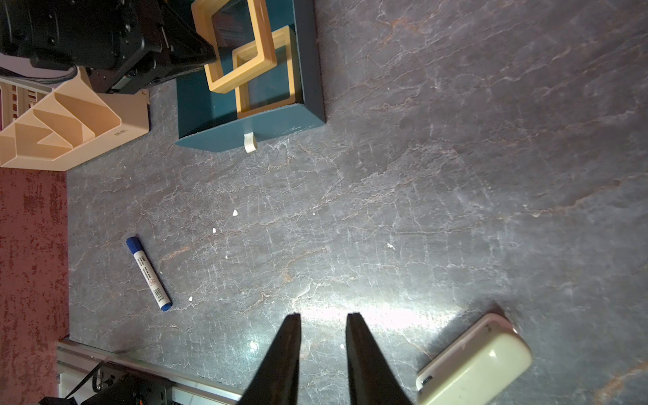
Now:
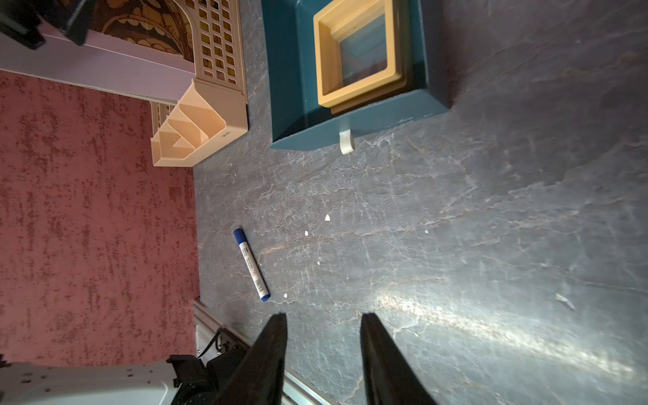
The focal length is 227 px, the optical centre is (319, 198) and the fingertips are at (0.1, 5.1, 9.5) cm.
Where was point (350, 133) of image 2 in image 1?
[253, 135]
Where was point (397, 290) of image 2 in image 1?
[294, 266]
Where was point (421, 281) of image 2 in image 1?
[311, 254]
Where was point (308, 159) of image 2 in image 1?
[216, 160]
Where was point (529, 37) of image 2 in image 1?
[366, 81]
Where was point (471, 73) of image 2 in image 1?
[337, 99]
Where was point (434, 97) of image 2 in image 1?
[310, 110]
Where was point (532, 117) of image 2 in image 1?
[370, 131]
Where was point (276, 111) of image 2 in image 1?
[183, 113]
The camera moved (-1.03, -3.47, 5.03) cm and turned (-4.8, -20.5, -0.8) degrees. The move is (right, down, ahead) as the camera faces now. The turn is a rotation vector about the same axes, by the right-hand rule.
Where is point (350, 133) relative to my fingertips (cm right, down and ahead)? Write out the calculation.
Match in image 1: (253, 135)
Lens distortion: small, but non-square pixels can throw off triangulation
Depth by eye ≈ 23.0 cm
Right of the camera ≈ 3.2 cm
Down from the camera ≈ -6.2 cm
Offset = (right, down, depth) − fingertips = (3.2, -6.2, 23.0) − (0.1, 5.1, 9.5) = (3.1, -11.3, 13.5) cm
Between the fingers? no
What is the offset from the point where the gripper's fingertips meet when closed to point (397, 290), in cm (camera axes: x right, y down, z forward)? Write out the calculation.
Match in image 1: (294, 266)
Lens distortion: small
With the camera's turn undone = (294, 266) rotated by (4.8, 20.5, 0.8) degrees = (375, 247)
Parallax in y = 247 − 290 = -43 px
Pixels from centre = 247 − 198 = 49 px
Depth = (focal length × move down − pixels from centre × move ahead) ÷ parallax = (227 × (-3.47) − 49 × 5.03) ÷ (-43) = (-787.69 − 246.47) ÷ (-43) = -1034.16 ÷ (-43) = 24.1 cm
Right of the camera ≈ 8.3 cm
Down from the camera ≈ 9.1 cm
Offset = (right, down, depth) − fingertips = (8.3, 9.1, 24.1) − (0.1, 5.1, 9.5) = (8.2, 4.0, 14.6) cm
Between the fingers? no
